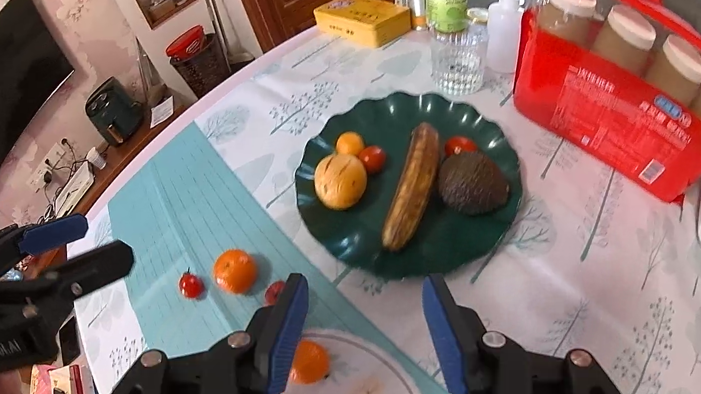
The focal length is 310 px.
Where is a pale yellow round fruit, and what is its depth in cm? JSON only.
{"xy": [340, 181], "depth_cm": 28.9}
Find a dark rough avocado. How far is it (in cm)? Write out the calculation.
Location: (473, 184)
Opposite edges: (467, 151), (478, 214)
Apparent size = sqrt((478 - 467)^2 + (214 - 151)^2) = 64 px
True size: about 5.9 cm
Distance = focal length * true size / apparent size = 310 * 5.9 / 64 = 28.6 cm
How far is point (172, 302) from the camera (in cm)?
29.7
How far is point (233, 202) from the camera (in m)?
0.359
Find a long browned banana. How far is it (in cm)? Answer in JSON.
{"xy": [412, 186], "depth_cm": 27.2}
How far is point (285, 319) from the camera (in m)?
0.089
